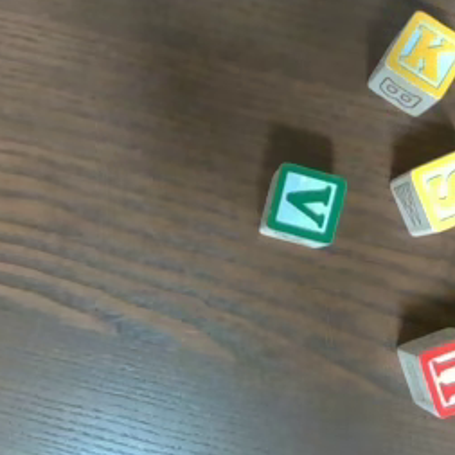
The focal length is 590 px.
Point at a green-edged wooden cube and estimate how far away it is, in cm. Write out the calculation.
Pixel: (308, 193)
Opposite edges: (294, 241), (313, 170)
Apparent span = √((313 − 294)² + (241 − 170)²) = 73 px
True span ≈ 3.2 cm
Distance = focal length × true span ÷ apparent span = 590 × 3.2 ÷ 73 = 25.9 cm
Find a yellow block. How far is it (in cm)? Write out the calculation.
Pixel: (428, 54)
Opposite edges: (411, 81), (446, 27)
Apparent span = √((446 − 411)² + (81 − 27)²) = 64 px
True span ≈ 2.9 cm
Distance = focal length × true span ÷ apparent span = 590 × 2.9 ÷ 64 = 26.7 cm
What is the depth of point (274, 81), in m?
0.289
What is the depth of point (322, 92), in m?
0.289
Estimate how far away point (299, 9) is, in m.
0.290
